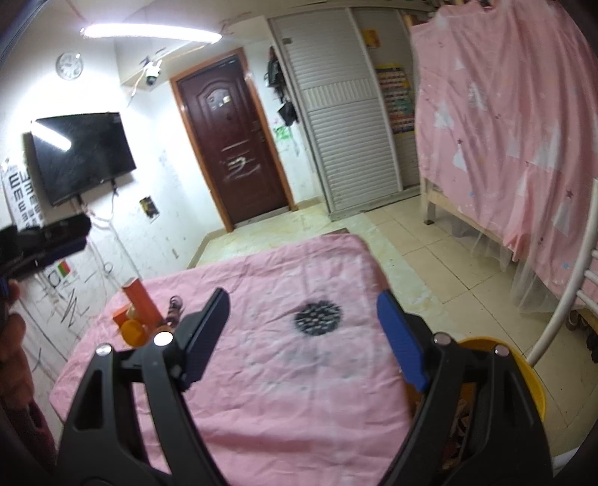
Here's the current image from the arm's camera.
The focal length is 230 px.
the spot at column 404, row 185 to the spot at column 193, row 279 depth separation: 177 centimeters.
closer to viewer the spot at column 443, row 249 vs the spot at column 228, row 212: The spot at column 443, row 249.
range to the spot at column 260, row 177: 264 centimeters.
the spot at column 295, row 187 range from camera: 266 centimeters.
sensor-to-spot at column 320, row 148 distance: 190 centimeters.
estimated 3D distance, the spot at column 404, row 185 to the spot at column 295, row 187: 124 centimeters.
